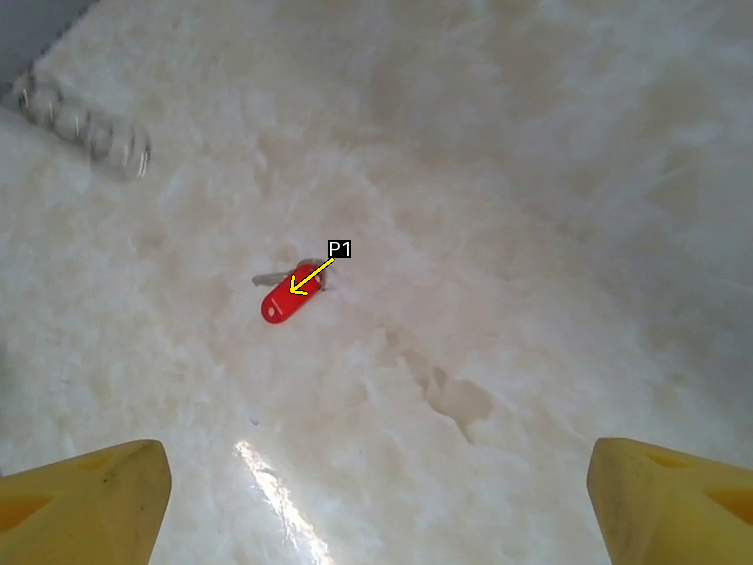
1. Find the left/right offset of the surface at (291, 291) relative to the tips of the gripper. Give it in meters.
Left 0.055 meters
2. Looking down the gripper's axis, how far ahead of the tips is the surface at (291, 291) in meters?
About 0.202 meters
